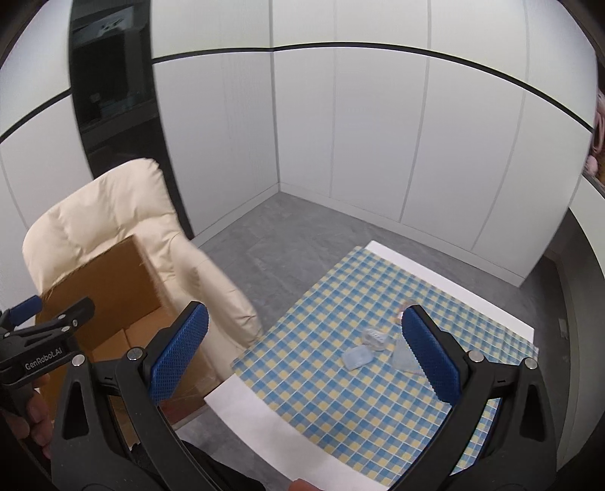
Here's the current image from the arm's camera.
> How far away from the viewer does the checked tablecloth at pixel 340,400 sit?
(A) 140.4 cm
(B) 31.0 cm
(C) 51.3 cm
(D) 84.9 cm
(B)
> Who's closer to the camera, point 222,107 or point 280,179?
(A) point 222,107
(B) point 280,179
(A)
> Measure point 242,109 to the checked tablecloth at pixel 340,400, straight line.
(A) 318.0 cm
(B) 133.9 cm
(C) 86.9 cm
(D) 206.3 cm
(B)
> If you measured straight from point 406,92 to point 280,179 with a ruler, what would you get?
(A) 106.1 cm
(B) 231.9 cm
(A)
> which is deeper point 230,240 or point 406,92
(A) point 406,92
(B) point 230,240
(B)
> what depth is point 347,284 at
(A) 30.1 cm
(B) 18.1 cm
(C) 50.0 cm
(C)
